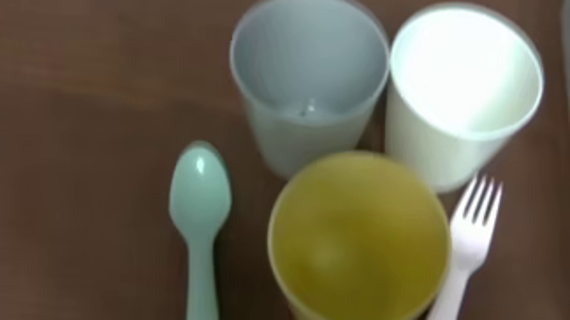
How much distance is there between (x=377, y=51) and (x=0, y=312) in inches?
9.01

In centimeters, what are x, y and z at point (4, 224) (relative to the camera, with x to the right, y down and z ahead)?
(-14.9, 3.5, 32.2)

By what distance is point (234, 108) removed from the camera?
0.358m

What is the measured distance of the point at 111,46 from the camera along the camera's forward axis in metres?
0.379

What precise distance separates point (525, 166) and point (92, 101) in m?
0.266

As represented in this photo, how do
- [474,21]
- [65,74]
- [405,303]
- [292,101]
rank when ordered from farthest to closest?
1. [65,74]
2. [292,101]
3. [474,21]
4. [405,303]

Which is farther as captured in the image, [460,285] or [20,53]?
[20,53]

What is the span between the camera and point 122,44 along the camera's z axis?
0.379m

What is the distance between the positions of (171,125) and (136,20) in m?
0.085

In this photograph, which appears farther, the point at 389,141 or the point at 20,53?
the point at 20,53

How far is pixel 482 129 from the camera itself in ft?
1.020

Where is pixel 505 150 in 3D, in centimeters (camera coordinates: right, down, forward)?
(13.8, -0.6, 34.5)

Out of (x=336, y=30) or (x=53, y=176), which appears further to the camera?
(x=53, y=176)

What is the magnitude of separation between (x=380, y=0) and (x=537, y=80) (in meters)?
0.160

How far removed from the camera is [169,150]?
0.344 metres

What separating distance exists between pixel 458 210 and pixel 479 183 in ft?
0.077

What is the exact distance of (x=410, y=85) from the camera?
31.1 centimetres

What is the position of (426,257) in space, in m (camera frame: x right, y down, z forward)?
(0.063, 0.043, 0.246)

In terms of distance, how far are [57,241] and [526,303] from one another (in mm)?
257

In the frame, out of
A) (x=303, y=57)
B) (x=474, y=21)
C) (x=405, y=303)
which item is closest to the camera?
(x=405, y=303)

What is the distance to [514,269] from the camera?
12.12 inches

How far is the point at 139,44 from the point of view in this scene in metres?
0.380

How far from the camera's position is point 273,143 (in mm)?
288
